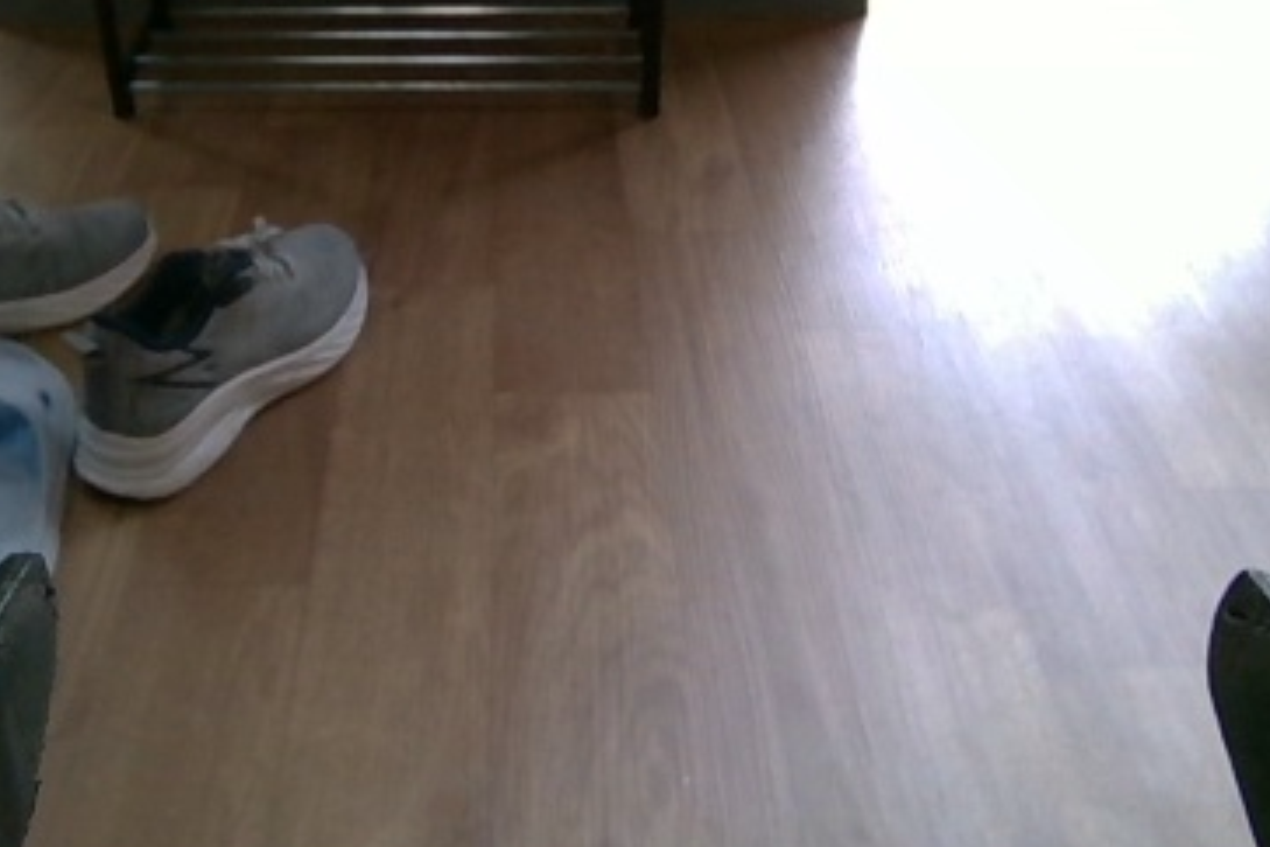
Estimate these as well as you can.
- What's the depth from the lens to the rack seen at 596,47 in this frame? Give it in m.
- 1.378 m
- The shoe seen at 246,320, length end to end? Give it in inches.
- 8.8 in
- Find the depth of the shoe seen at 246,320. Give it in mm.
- 863 mm
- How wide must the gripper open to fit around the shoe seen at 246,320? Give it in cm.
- 10.3 cm
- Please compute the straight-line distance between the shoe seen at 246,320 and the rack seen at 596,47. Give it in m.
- 0.627 m
